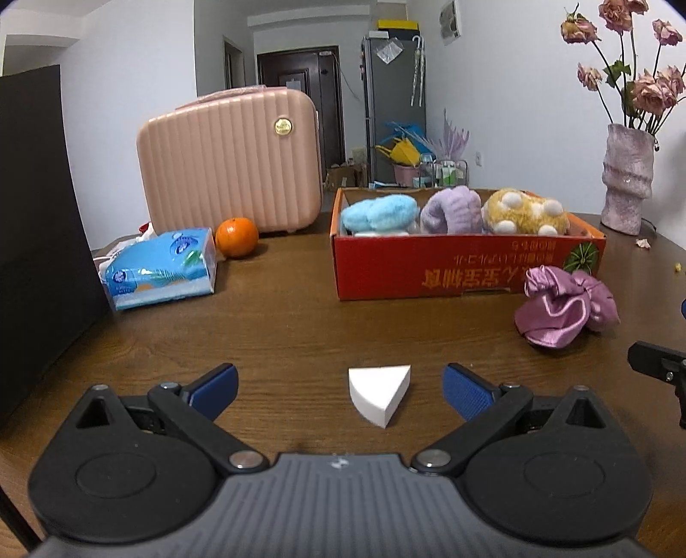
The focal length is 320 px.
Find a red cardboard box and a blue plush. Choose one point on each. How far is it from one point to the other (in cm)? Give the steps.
Red cardboard box: at (415, 266), depth ≈ 30.7 cm
Blue plush: at (384, 213), depth ≈ 32.0 cm
Gap in the image plane ≈ 6.1 cm
Depth gap = 32.0 - 30.7 = 1.3 cm
Total distance = sqrt(gap in the image plane^2 + depth gap^2) = sqrt(6.1^2 + 1.3^2) = 6.2 cm
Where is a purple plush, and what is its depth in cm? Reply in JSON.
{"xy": [453, 210], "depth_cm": 34.7}
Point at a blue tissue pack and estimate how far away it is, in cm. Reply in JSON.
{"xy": [172, 266], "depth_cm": 33.0}
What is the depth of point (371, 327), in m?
0.29
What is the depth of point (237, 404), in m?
0.22
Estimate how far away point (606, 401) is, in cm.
17.6
